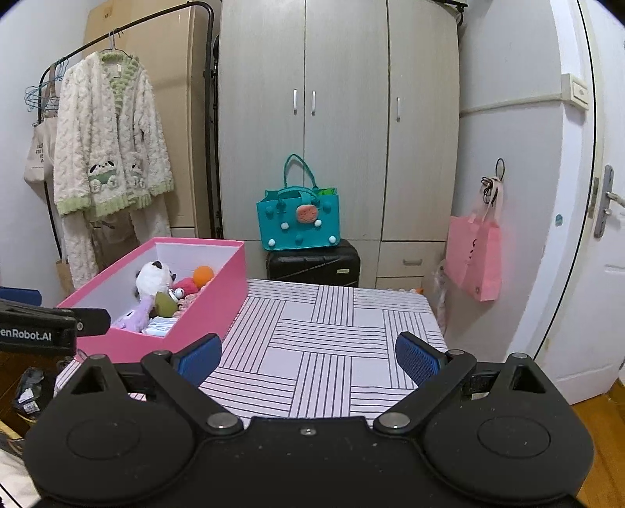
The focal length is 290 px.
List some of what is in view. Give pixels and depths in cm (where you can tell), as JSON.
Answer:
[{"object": "black suitcase", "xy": [313, 264], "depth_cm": 107.6}, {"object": "white door", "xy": [586, 235]}, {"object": "striped table", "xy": [324, 352], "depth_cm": 41.9}, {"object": "pink box", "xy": [211, 301], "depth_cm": 37.7}, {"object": "teal bag", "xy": [299, 219], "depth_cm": 102.6}, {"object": "pink bag", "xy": [475, 254], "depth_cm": 93.7}]

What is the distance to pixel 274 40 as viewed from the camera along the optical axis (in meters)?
0.902

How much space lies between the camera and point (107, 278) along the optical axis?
39.8 cm

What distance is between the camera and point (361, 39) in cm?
91.0

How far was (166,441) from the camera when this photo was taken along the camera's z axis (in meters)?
0.046

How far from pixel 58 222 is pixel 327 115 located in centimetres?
144.3

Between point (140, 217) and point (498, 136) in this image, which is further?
point (140, 217)

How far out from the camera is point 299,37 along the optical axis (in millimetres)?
901

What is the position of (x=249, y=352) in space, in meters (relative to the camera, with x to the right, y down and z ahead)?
(-0.085, 0.120, 0.413)

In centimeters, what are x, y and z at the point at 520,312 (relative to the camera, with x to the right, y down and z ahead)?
(67.9, 13.0, 73.6)

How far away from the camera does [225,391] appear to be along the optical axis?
0.340 m

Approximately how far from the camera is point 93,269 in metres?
0.885

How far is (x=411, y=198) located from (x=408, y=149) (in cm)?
22.5

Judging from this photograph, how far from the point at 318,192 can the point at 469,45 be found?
1.041 meters

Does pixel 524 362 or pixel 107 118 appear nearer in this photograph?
pixel 524 362

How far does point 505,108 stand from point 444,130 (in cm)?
36.0

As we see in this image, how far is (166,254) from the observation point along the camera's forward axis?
544 millimetres

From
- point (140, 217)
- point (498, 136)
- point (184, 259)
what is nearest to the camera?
point (184, 259)
